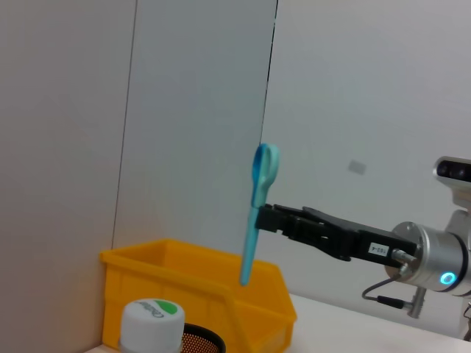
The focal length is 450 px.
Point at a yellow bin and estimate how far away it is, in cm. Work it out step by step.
Pixel: (252, 316)
Endpoints: (105, 292), (290, 299)
Size in pixels = √((290 − 105)² + (299 − 292)²) = 185 px
Physical size ≈ 23.2 cm
Depth = focal length × physical size / size in pixels = 450 × 23.2 / 185 = 56.4 cm
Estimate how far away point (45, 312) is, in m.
0.489
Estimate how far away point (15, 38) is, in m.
0.416
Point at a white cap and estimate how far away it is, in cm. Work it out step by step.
Pixel: (152, 323)
Endpoints: (121, 326), (183, 326)
Size in pixels = 183 − 121 = 62 px
Physical size ≈ 3.0 cm
Depth = focal length × physical size / size in pixels = 450 × 3.0 / 62 = 21.8 cm
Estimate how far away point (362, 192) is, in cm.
82.9
